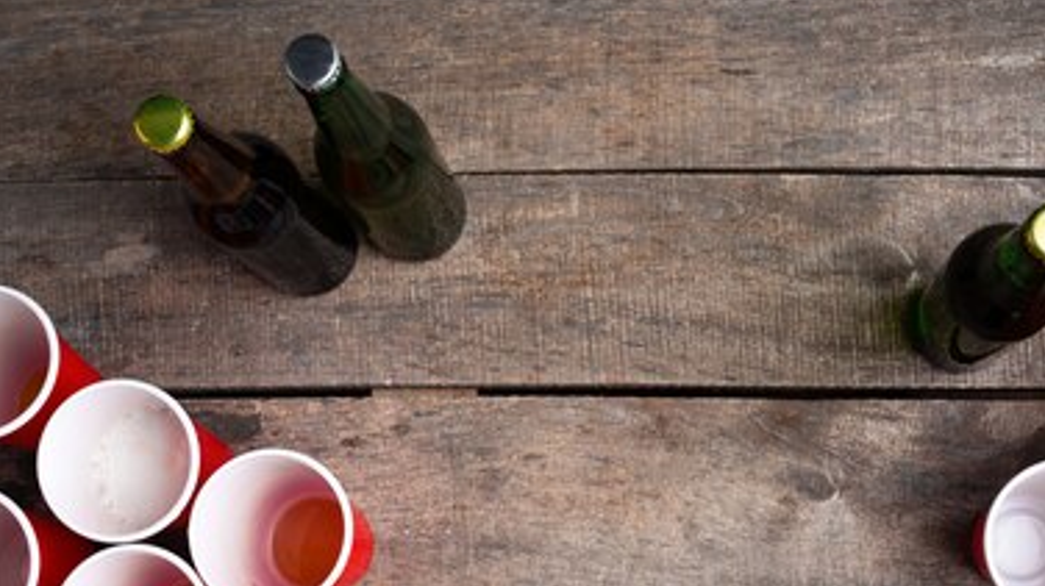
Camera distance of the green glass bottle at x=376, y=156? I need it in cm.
76.9 cm
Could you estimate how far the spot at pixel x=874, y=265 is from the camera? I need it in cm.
86.0 cm
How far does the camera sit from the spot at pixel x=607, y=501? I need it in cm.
84.3 cm
